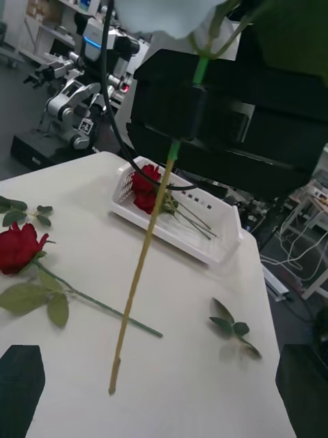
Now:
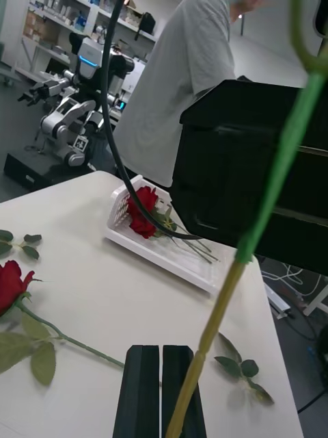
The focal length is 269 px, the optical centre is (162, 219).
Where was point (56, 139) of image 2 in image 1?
[61, 122]
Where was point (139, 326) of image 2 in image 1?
[142, 288]
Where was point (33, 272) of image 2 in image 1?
[47, 235]
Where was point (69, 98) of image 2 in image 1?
[74, 81]
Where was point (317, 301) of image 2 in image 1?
[316, 285]
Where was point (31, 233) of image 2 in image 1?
[43, 205]
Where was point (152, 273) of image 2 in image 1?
[154, 244]
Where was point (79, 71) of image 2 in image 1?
[84, 53]
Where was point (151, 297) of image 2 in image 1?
[153, 265]
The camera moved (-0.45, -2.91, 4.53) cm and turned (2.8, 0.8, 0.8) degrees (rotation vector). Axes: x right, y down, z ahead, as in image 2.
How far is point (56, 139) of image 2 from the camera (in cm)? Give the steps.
In image 1: (61, 122)
Lens distortion: small
Without the rotation = (61, 122) rotated by (-2.8, -0.8, -0.8) degrees = (57, 138)
Shift in x = 57 - 56 = 1 px, too small to triangulate
Estimated depth: about 210.1 cm
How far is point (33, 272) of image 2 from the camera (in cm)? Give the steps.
In image 1: (47, 235)
Lens distortion: small
Without the rotation = (47, 235) rotated by (-2.8, -0.8, -0.8) degrees = (42, 250)
Shift in y = 250 - 272 = -22 px
Pixels from centre = 250 - 219 = 31 px
Depth = (focal length * move down - pixels from centre * move ahead) / shift = (269 * (-2.91) - 31 * 4.53) / (-22) = (-782.79 - 140.43) / (-22) = -923.22 / (-22) = 42.0 cm
